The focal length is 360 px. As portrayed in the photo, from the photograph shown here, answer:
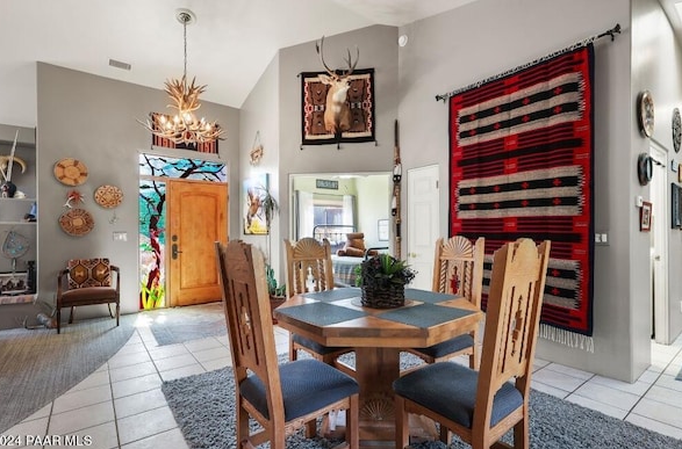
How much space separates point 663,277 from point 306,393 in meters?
4.04

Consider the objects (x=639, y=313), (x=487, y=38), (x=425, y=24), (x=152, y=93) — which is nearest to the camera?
(x=639, y=313)

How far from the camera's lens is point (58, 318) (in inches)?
168

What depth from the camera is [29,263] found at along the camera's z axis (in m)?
4.99

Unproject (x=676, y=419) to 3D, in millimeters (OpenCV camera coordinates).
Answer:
(2127, 1234, 2238)

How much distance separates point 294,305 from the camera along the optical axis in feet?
6.83

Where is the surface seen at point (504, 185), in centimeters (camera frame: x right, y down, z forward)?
(159, -38, 342)

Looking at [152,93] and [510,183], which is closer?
[510,183]

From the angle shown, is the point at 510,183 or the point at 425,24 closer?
the point at 510,183

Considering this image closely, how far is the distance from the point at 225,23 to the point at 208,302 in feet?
13.8

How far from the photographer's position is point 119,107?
5168 mm

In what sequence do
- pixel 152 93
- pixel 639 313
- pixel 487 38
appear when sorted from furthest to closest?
pixel 152 93
pixel 487 38
pixel 639 313

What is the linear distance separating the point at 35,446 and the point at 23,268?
3885 mm

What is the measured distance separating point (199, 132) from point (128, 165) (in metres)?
1.88

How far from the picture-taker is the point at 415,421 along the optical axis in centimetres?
211

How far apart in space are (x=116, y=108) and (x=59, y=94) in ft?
2.08

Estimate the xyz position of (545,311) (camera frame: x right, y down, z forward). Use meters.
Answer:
(1.82, 0.77, 3.15)

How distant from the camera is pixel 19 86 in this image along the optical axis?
5094mm

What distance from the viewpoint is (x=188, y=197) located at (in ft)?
19.2

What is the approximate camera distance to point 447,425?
1463 millimetres

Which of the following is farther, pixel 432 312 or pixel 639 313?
pixel 639 313

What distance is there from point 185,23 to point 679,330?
6.70m

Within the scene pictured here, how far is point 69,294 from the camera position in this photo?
14.1 feet
